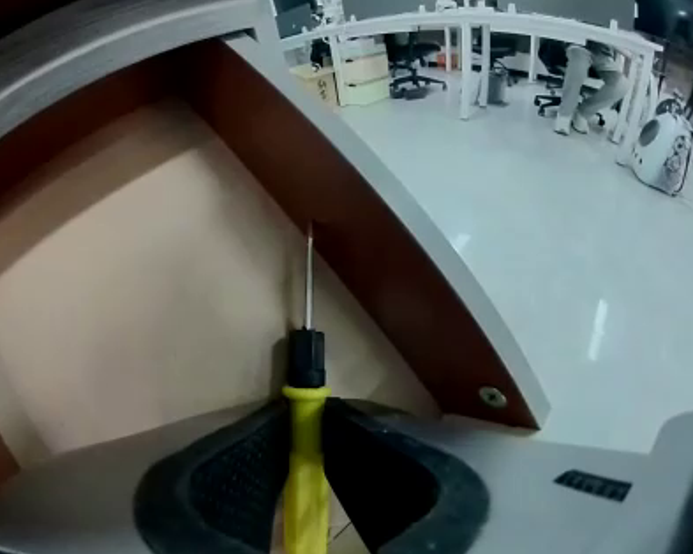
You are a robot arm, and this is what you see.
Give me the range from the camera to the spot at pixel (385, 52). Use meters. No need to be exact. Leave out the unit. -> 2.71
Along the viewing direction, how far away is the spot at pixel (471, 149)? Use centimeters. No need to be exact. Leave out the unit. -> 194
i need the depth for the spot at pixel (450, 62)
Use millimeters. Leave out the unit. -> 4488
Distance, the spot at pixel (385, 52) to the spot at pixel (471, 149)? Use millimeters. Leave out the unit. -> 1959
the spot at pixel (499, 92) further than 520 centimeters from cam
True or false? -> False.
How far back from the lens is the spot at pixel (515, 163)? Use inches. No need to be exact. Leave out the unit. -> 69
